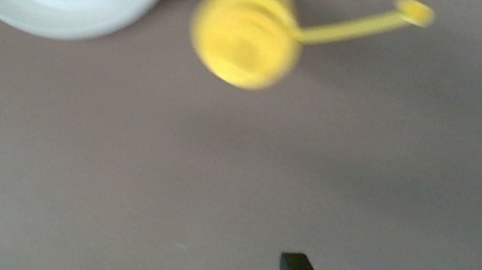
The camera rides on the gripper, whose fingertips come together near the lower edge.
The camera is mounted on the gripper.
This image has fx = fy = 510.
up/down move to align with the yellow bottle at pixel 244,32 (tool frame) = up: 0.07 meters
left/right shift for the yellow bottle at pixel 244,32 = right: 0.05 meters
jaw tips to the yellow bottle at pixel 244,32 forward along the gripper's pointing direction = 0.09 meters
